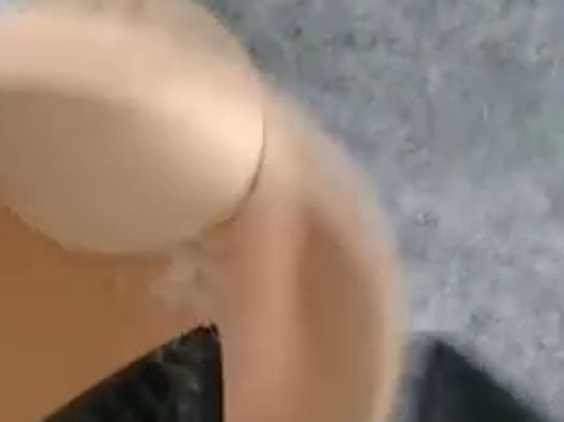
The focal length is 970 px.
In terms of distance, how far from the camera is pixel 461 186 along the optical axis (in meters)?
0.18

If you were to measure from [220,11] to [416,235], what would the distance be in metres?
0.06

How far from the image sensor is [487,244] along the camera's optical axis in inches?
7.39

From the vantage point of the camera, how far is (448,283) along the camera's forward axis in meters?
0.19

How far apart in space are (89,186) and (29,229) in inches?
0.57

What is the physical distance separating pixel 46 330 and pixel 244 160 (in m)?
0.05

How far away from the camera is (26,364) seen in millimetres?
159

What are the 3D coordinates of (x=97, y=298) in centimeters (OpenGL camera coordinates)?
(-3.5, -1.6, -18.2)

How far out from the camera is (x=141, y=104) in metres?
0.18

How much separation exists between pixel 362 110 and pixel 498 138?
0.086 feet

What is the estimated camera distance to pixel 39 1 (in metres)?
0.17

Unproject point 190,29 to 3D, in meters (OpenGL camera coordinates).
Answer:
(-0.016, 0.033, -0.174)

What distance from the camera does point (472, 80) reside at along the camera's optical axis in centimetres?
17.7

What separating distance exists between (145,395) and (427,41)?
0.299 feet

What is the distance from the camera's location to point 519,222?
186mm

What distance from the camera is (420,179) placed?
18.4cm

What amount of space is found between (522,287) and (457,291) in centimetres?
1.3

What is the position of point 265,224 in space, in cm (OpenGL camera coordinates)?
(-0.3, -0.3, -17.8)
